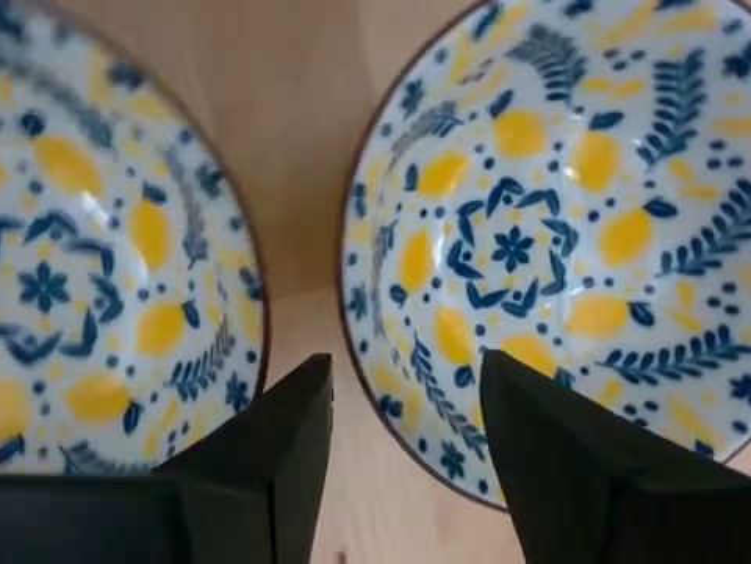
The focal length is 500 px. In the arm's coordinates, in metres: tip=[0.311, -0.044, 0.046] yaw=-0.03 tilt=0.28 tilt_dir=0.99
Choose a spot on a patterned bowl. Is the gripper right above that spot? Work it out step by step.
Patterned bowl: at (595, 210)
Going straight down, the gripper lands at: (401, 368)
Offset right in the image ≈ 0.070 m
Offset up in the image ≈ 0.035 m
Image right, in the arm's axes = (cos(yaw), sin(yaw)) = (cos(-0.03), sin(-0.03)) = (1.000, -0.030)
Image up, in the arm's axes = (-sin(yaw), cos(yaw)) = (0.030, 1.000)
Move = offset right × image right + offset up × image up = 0.070 × (1.000, -0.030) + 0.035 × (0.030, 1.000) = (0.071, 0.033) m
Goal = tip + move = (0.311, -0.044) + (0.071, 0.033) = (0.382, -0.011) m
Distance to move = √(0.071² + 0.033²) = 0.078 m
Lined up (within 0.02 m)? 0.078 ≥ 0.02, so no
